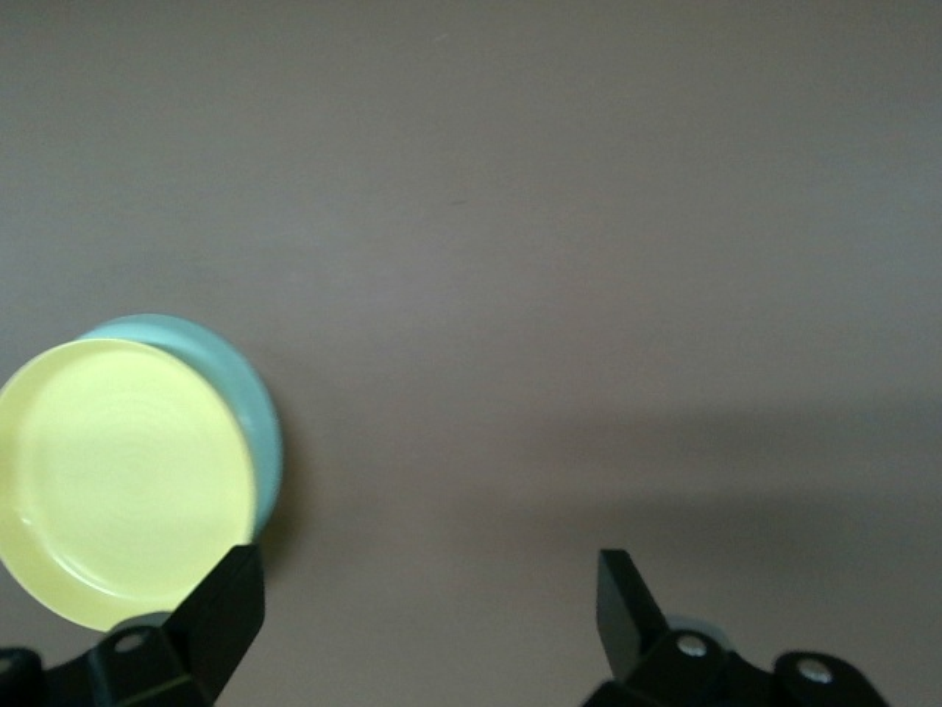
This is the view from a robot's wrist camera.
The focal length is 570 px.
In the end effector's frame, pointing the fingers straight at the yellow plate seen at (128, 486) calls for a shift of 20.8 cm to the left and 4.6 cm down.
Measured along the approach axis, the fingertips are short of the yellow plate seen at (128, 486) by 19.4 cm.
